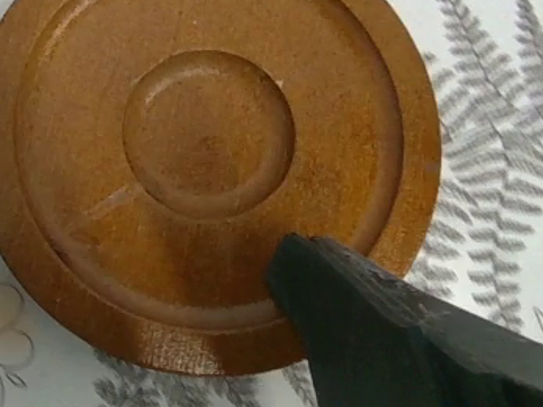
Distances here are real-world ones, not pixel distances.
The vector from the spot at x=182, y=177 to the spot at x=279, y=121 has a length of 27 mm.
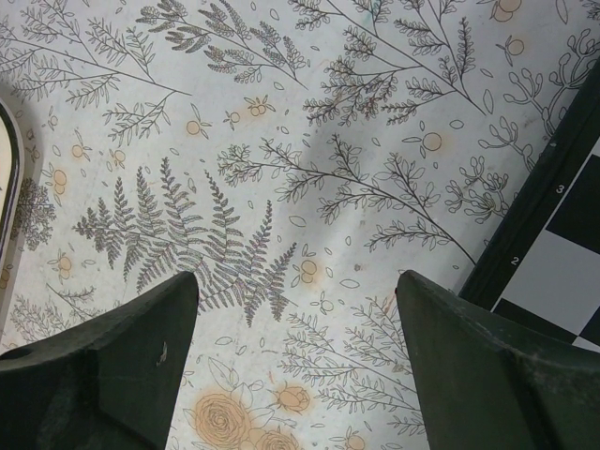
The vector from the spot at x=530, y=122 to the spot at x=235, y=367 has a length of 213 mm.
